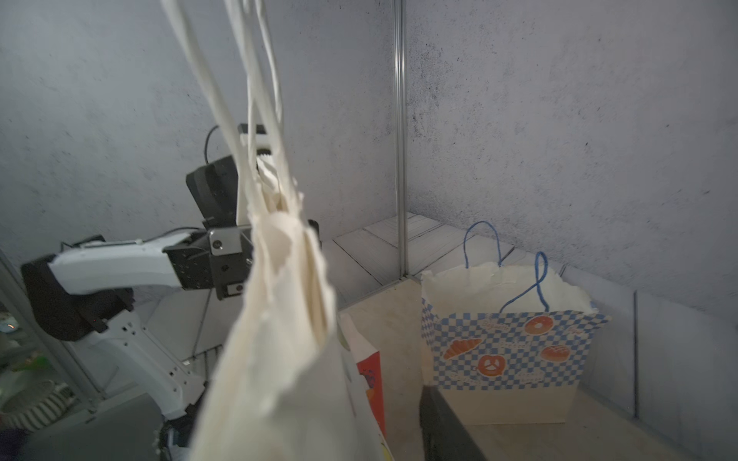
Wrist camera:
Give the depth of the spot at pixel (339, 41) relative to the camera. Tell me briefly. Roughly 681 millimeters from the viewpoint.
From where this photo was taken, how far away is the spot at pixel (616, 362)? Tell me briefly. Maybe 539 millimeters.
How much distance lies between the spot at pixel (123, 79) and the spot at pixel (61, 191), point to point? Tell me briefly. approx 236 millimeters
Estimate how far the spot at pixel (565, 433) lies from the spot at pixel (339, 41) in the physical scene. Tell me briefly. Somewhere around 972 millimeters.
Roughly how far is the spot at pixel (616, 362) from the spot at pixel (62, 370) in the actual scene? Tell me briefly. 1214 millimeters or so.
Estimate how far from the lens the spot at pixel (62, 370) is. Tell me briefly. 582 millimeters or so.
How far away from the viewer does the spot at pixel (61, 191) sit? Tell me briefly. Estimated at 500 millimeters.
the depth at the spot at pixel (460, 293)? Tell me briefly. Estimated at 576 millimeters.
